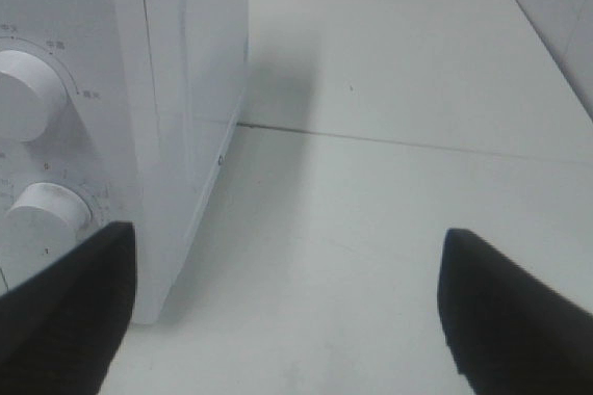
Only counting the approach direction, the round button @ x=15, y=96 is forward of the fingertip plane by 11 cm.
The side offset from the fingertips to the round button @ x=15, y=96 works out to 11 cm left.
